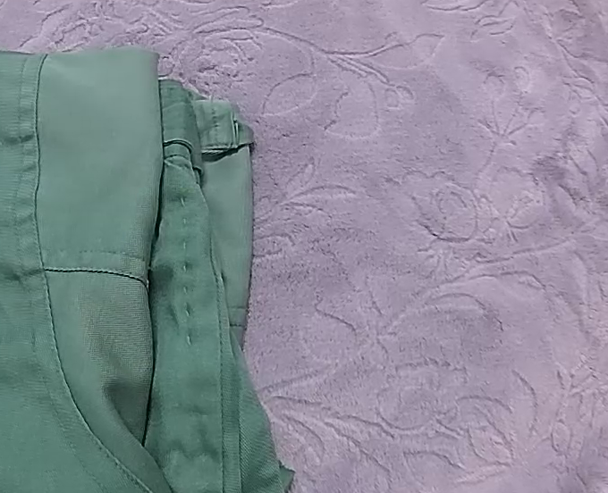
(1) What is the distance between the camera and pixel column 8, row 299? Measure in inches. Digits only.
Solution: 7.2
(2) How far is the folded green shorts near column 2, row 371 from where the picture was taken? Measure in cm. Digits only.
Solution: 17.6
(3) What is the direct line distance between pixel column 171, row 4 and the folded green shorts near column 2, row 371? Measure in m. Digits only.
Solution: 0.211
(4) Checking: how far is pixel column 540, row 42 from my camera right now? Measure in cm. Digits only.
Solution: 28.6
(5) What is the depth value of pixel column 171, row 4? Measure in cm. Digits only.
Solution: 27.7
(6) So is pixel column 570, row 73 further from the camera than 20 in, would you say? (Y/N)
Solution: N.
